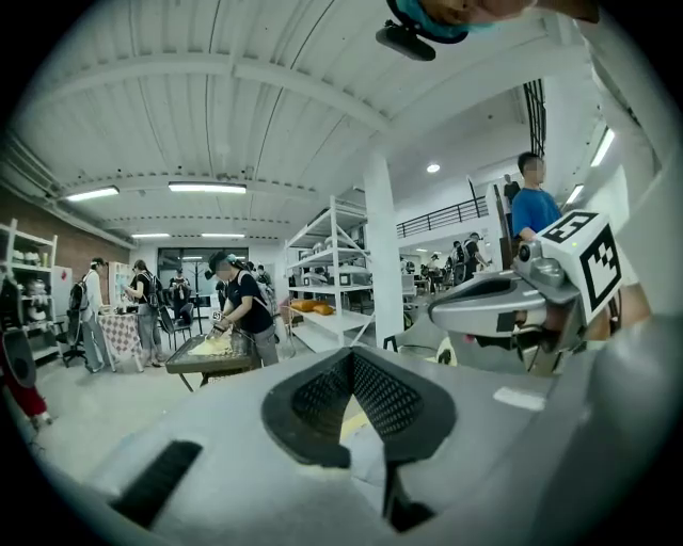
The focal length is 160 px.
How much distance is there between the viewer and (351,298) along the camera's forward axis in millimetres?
2618

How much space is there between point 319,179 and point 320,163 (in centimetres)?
43.6

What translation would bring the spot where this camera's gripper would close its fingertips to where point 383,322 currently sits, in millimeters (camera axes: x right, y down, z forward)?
(387, 534, 1566)

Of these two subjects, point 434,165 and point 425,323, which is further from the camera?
point 434,165

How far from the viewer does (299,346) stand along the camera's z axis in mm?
2587

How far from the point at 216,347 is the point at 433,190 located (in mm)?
8335

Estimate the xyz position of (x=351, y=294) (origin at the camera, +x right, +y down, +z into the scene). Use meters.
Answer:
(0.070, 0.430, 2.617)

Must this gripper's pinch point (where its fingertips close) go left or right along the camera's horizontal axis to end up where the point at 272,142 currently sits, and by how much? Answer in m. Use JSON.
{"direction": "left", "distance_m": 1.016}

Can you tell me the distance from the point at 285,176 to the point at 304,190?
1.741ft

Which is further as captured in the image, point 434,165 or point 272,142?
point 434,165

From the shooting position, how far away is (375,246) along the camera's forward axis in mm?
1815

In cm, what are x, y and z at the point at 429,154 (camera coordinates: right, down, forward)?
(284.4, -398.9, 451.3)

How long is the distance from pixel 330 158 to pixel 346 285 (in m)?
1.97

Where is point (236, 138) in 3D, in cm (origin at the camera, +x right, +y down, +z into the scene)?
(-143.0, -168.9, 147.5)

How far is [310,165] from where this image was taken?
2.33 meters

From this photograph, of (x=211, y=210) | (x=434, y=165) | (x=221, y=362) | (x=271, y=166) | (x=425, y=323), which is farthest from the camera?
(x=434, y=165)

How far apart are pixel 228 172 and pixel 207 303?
468.3cm

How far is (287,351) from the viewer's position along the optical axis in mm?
2374

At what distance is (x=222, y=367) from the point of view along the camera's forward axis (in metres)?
0.80

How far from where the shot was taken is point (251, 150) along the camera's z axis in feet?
5.80

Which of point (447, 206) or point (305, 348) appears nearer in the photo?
point (305, 348)

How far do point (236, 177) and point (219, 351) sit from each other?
2748 mm

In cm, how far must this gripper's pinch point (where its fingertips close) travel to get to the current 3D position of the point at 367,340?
229.9

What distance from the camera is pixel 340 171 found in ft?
8.23

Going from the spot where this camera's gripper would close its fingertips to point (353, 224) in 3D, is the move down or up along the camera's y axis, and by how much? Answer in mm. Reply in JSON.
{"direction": "up", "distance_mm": 669}

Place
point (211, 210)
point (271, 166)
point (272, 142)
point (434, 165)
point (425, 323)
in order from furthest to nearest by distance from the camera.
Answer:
point (434, 165) → point (211, 210) → point (271, 166) → point (272, 142) → point (425, 323)

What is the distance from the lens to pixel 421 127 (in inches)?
53.19
